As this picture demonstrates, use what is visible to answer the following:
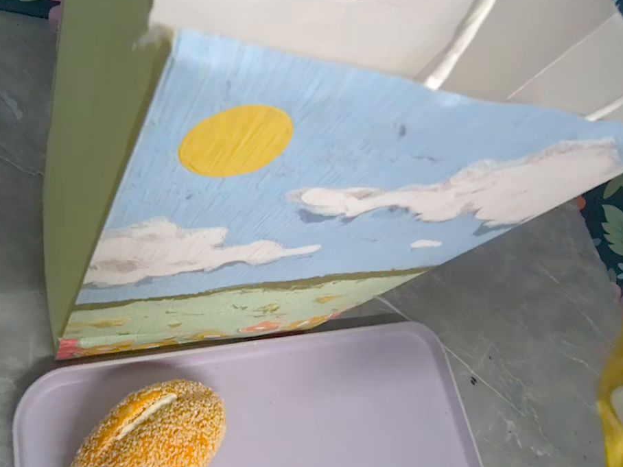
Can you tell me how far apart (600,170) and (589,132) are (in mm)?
46

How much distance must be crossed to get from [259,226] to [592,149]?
0.388 ft

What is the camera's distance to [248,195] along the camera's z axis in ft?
0.473

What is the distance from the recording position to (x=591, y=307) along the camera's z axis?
664 millimetres

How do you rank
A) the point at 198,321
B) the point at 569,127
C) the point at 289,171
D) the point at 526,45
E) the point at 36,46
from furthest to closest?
the point at 36,46 > the point at 198,321 > the point at 526,45 > the point at 569,127 > the point at 289,171

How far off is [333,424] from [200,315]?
0.177m

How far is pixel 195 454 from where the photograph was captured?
25.9 centimetres

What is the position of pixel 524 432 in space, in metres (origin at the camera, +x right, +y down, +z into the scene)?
(0.211, 0.193, 0.503)

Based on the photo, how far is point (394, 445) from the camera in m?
0.402

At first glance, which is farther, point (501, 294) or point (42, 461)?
point (501, 294)

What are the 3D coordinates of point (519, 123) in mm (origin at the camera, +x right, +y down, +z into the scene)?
(57, -28, 150)

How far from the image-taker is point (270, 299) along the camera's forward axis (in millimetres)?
263

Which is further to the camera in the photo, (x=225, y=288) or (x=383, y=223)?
(x=225, y=288)

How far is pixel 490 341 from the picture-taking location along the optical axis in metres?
0.531

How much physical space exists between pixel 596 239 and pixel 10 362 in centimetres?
81.9

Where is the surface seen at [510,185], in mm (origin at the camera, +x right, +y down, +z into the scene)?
(72, -15, 196)

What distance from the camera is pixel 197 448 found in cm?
26.0

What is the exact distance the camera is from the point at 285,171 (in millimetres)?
138

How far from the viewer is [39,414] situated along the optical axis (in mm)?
257

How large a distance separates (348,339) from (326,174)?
0.295m

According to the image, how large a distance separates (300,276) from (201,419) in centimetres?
11.3

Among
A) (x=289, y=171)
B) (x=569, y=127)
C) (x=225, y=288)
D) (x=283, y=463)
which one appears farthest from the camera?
(x=283, y=463)

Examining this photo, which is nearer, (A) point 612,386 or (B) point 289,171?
(B) point 289,171
